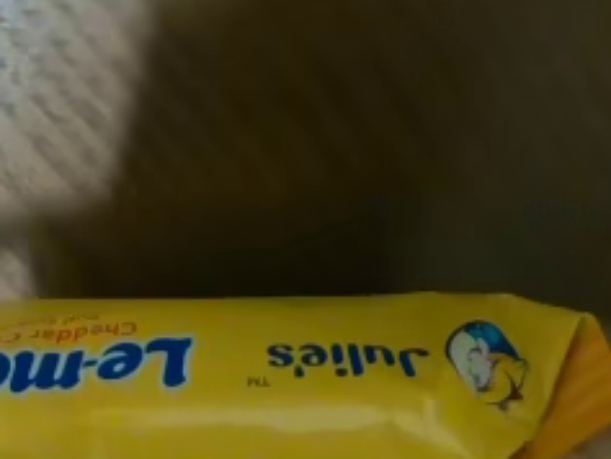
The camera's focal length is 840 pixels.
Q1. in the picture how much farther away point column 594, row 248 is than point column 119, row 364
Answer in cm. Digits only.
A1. 2.8

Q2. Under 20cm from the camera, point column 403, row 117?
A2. Yes

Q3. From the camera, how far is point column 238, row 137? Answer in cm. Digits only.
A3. 8.8

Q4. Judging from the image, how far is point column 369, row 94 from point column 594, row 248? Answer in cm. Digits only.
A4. 3.5

